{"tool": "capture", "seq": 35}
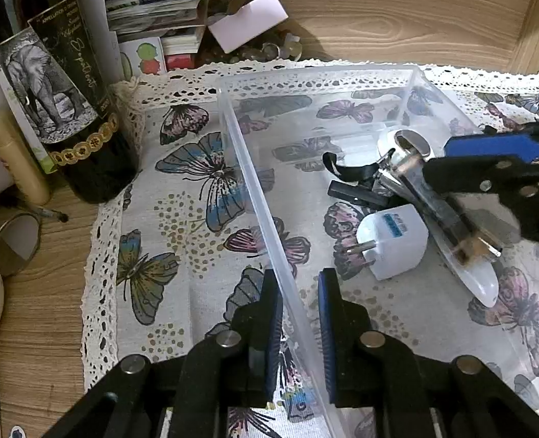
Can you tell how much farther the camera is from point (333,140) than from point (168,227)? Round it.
4 cm.
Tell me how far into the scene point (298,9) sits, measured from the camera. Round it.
32 cm.
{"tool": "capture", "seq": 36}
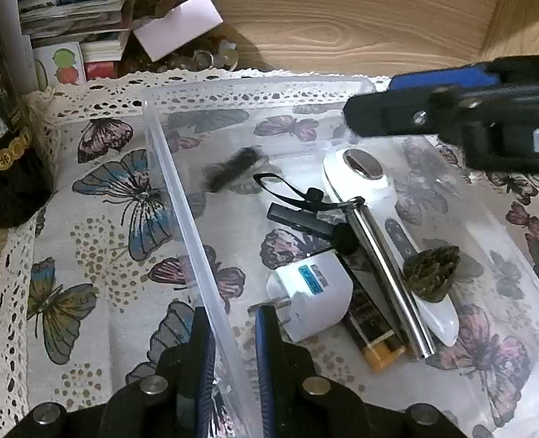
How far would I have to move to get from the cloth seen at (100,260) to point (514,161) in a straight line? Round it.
21 cm.
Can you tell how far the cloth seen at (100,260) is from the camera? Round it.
20 cm.
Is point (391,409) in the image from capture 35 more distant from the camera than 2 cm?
Yes.
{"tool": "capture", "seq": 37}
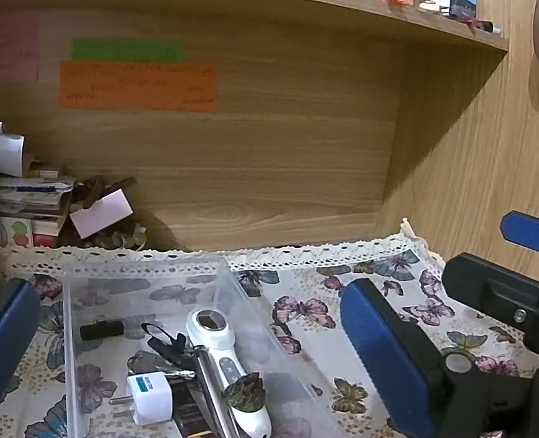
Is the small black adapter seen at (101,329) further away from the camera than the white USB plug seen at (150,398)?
Yes.
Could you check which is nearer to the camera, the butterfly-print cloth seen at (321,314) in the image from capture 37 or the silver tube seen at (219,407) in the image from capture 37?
The silver tube.
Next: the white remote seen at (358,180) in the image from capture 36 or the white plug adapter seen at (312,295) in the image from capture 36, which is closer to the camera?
The white plug adapter.
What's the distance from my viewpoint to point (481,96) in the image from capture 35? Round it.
32 cm.
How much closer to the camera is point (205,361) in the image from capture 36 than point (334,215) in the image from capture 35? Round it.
13 cm.
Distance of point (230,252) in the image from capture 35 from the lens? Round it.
20 cm.
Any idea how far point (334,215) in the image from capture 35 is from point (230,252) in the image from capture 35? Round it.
8 cm.
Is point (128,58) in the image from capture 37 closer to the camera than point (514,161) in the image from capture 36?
No.
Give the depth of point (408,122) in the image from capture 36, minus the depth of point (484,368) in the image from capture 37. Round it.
-25 cm.
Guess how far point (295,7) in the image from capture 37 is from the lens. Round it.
33 cm.
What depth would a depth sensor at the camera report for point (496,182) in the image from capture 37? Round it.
44 cm.
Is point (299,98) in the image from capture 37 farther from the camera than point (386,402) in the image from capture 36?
Yes.
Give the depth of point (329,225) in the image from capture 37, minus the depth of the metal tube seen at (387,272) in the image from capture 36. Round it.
46 cm.
